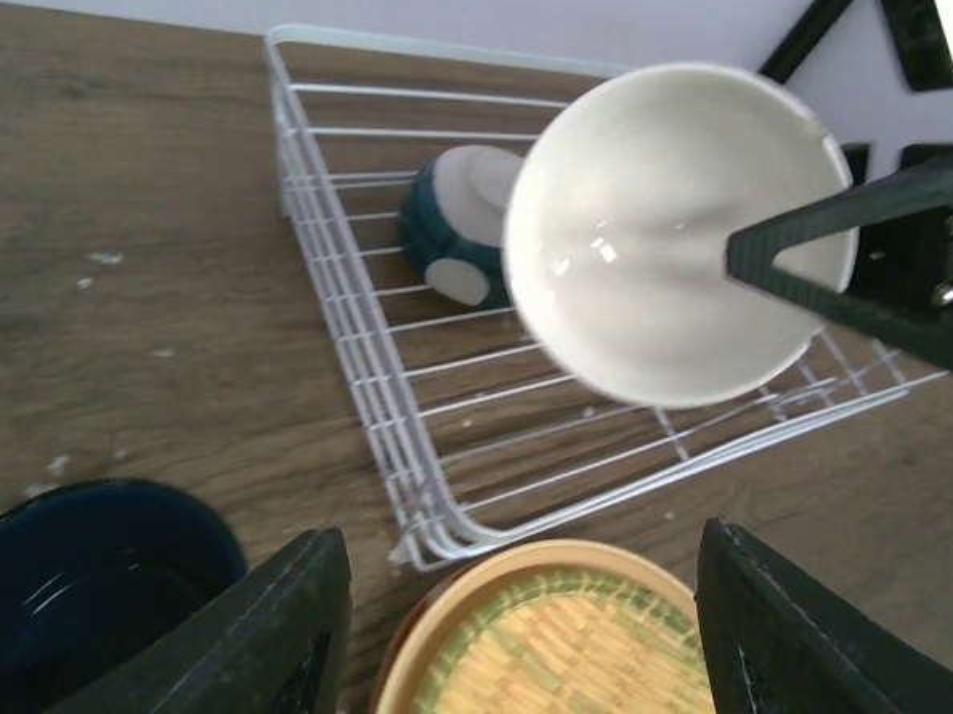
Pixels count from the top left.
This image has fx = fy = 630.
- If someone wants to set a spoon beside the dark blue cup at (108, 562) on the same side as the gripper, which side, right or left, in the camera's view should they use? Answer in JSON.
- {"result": "right"}
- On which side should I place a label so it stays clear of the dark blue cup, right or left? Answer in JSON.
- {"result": "right"}
